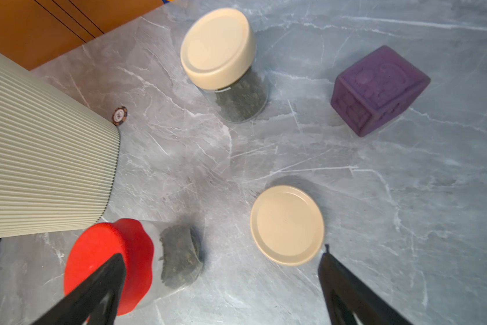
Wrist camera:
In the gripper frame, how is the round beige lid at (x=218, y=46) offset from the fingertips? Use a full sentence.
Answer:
Using the gripper's own axes, the move from the fingertips to the round beige lid at (x=218, y=46) is 0.005 m left, 0.089 m up and 0.165 m forward.
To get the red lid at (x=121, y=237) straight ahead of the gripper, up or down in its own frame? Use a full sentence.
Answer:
For pointing at the red lid at (x=121, y=237), the required vertical shift in the end effector's frame is down.
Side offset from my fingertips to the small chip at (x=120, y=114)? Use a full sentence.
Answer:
Compared with the fingertips, the small chip at (x=120, y=114) sits off to the side by 0.214 m left.
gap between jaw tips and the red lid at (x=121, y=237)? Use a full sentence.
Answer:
Distance from the claw tips to the red lid at (x=121, y=237) is estimated at 0.102 m.
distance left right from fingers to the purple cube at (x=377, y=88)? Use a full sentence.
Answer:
To line the gripper up with the purple cube at (x=377, y=88), it needs to move 0.152 m right.
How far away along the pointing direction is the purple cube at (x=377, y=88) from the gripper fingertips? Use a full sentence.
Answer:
The forward distance from the fingertips along the tool axis to the purple cube at (x=377, y=88) is 0.137 m.
